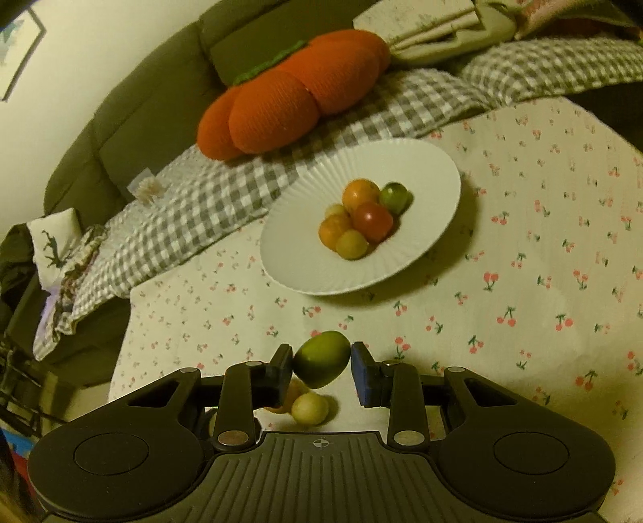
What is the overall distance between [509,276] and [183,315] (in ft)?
1.261

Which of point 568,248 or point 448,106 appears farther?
point 448,106

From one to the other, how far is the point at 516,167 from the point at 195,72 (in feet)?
2.997

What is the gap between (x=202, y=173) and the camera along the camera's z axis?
0.497 metres

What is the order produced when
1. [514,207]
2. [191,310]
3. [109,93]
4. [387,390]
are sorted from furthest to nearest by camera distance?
1. [109,93]
2. [191,310]
3. [514,207]
4. [387,390]

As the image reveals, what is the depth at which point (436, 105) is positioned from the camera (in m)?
0.328

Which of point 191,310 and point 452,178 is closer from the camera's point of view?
point 452,178

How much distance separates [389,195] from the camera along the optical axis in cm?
26.6

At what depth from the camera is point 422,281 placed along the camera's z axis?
0.765 ft

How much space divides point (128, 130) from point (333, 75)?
2.908 feet

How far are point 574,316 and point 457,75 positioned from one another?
489mm

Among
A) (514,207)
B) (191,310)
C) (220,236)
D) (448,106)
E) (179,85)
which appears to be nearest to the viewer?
(514,207)

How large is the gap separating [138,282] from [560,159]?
0.675 m

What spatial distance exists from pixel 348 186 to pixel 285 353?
0.215 m

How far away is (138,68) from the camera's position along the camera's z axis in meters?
0.722

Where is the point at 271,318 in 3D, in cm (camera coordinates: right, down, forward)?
(-4.9, 4.0, 29.0)

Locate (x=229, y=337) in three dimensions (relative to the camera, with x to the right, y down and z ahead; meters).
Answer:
(-0.101, 0.065, 0.311)

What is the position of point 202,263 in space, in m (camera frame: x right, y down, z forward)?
(-0.184, -0.023, 0.438)

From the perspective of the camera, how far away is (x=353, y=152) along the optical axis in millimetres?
338

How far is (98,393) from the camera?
0.997 metres

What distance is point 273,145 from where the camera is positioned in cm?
37.6

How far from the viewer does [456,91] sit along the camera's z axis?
0.323 meters

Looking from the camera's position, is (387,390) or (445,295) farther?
(445,295)
